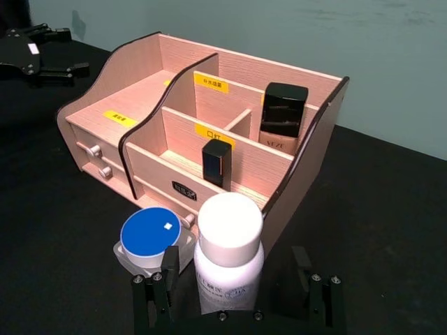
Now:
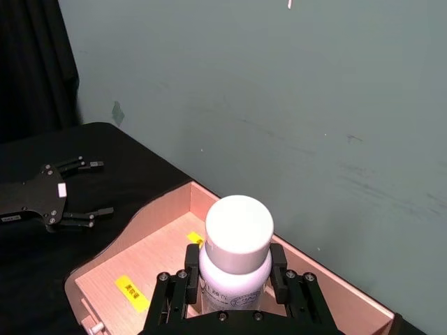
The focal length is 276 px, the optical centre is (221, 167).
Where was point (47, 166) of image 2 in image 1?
[13, 30]
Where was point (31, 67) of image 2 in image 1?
out of view
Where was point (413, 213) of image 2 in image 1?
[363, 25]
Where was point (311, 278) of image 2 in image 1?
on the gripper
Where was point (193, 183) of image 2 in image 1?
[160, 34]
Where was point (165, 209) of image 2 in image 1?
[138, 60]
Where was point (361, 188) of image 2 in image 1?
[316, 15]
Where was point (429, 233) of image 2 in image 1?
[378, 40]
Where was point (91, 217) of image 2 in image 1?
[68, 70]
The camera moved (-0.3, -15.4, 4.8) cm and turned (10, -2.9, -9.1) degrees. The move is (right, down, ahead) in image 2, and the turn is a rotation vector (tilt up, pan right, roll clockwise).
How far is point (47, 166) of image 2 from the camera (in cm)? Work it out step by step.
Same point in image 1: (13, 30)
Lens distortion: small
Corrected for the turn = (13, 30) rotated by (-10, 2.9, 9.1) degrees = (66, 63)
Shift in y = 63 - 166 = -103 px
Pixels from centre = 63 - 167 = -104 px
Depth = (focal length * move down - pixels from centre * move ahead) / shift = (276 * (-15.4) - (-104) * 4.8) / (-103) = (-4250.4 - (-499.2)) / (-103) = -3751.2 / (-103) = 36.4 cm
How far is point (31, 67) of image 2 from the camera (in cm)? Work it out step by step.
Same point in image 1: out of view, so can't triangulate
Estimated depth ~ 79.6 cm
